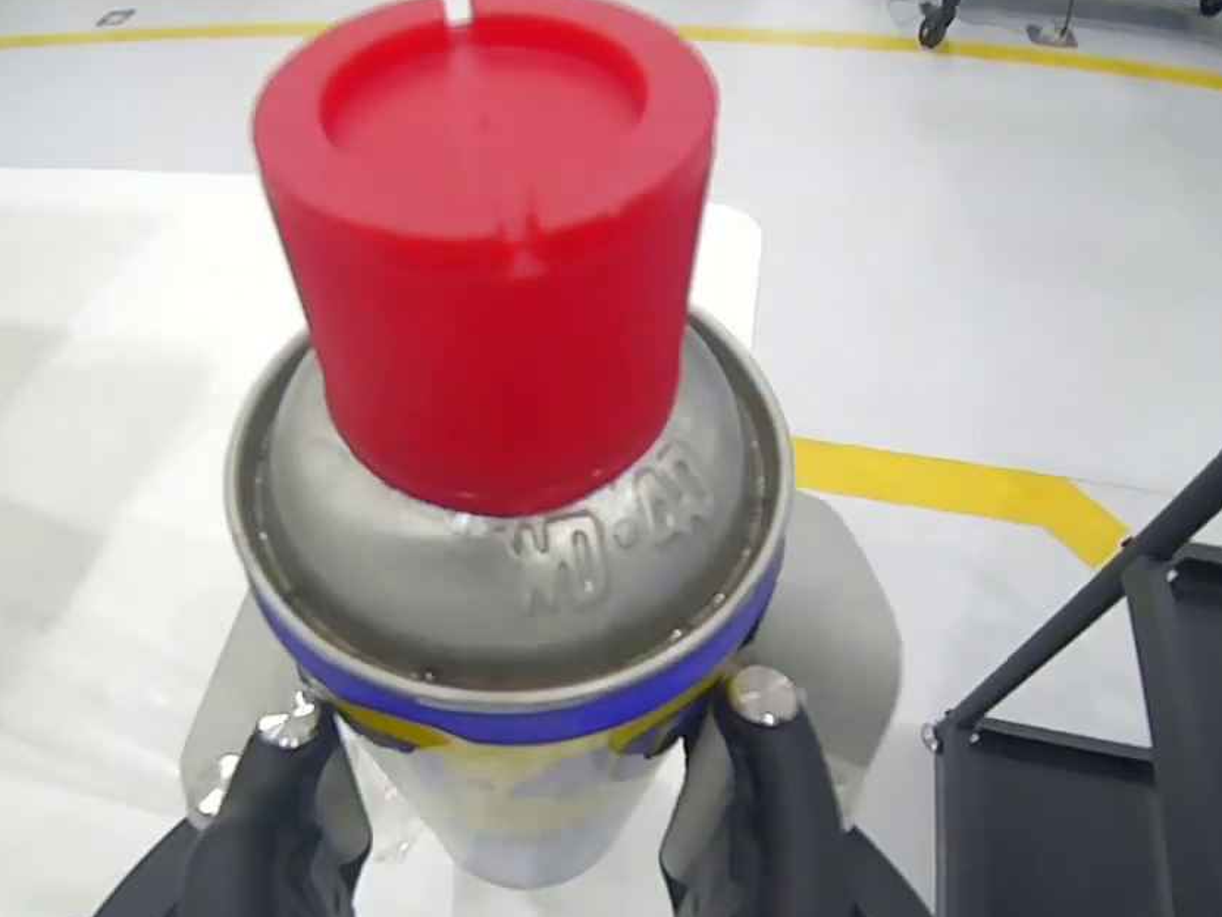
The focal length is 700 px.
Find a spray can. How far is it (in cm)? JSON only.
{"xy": [511, 487], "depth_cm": 6.4}
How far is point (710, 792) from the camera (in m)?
0.089
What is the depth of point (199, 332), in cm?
37.0
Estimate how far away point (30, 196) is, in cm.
46.3
